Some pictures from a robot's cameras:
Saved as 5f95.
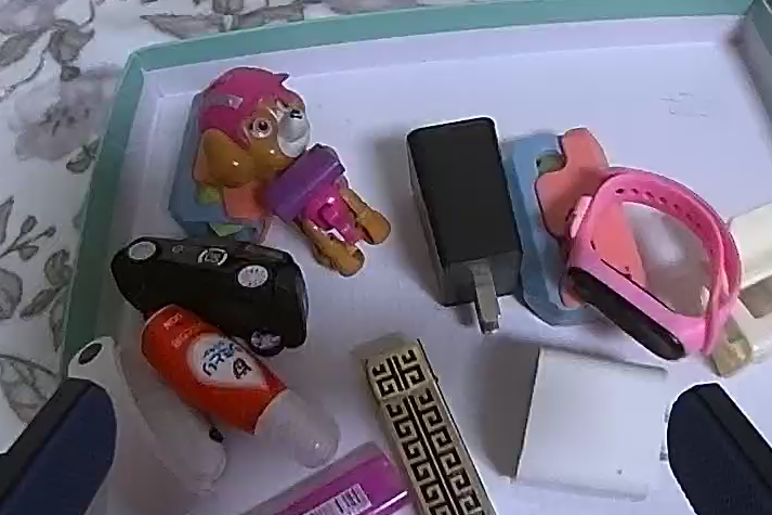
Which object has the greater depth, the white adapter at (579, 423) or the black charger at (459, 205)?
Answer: black charger
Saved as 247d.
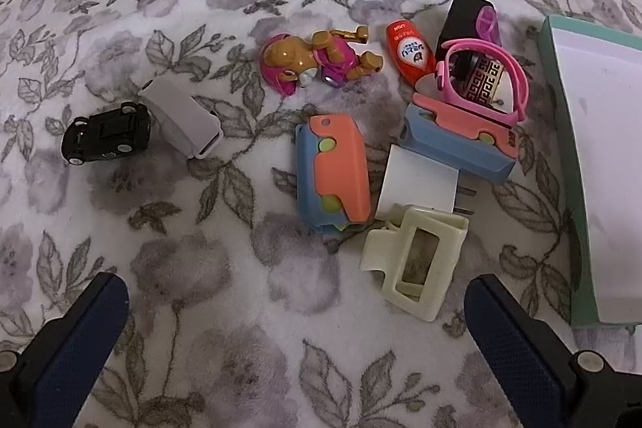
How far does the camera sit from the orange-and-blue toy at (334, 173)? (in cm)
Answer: 22.6
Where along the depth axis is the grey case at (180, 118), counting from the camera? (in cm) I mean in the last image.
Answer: 24.0
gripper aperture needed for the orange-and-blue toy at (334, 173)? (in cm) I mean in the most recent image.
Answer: 4.2
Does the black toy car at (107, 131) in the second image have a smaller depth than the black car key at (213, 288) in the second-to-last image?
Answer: No
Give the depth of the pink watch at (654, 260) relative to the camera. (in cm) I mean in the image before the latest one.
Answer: 23.3
